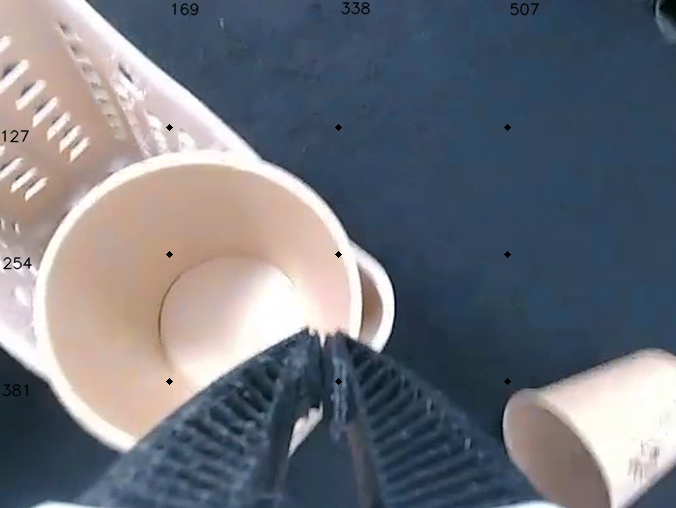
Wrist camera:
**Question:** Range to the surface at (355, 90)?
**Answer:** 0.336 m

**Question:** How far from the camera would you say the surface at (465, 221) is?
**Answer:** 0.339 m

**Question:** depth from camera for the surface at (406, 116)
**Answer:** 0.339 m

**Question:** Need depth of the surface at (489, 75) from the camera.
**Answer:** 0.351 m

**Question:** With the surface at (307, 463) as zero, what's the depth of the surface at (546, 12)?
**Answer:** 0.052 m

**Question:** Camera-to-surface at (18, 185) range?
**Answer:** 0.260 m

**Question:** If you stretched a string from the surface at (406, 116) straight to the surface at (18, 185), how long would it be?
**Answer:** 0.202 m

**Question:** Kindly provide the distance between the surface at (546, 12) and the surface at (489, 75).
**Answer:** 0.060 m

